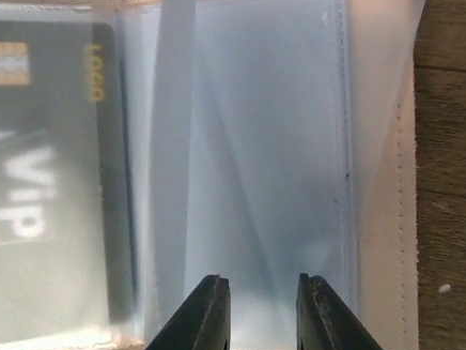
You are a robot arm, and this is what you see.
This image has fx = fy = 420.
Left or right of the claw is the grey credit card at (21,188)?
left

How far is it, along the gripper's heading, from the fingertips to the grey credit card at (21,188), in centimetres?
2.3

